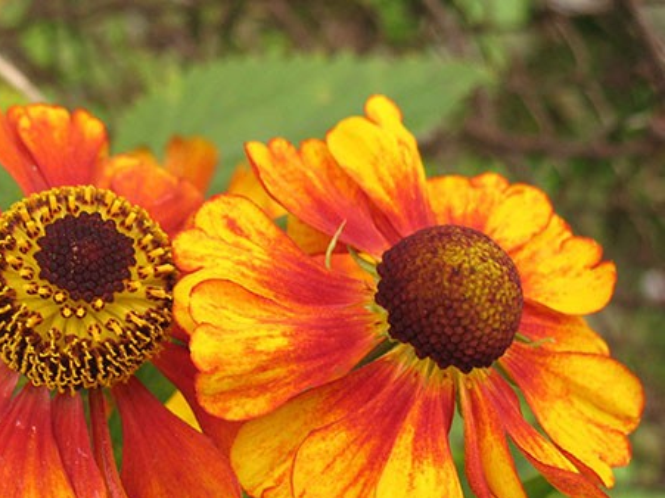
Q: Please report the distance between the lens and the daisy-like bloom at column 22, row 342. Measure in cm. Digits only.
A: 15.1
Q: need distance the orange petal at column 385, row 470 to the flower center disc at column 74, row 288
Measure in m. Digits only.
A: 0.034
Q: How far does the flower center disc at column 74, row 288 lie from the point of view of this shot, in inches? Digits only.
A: 5.9
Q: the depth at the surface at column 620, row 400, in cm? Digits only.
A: 15.7
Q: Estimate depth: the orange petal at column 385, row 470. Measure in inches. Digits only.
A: 5.7
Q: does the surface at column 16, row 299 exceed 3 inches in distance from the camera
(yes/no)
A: yes
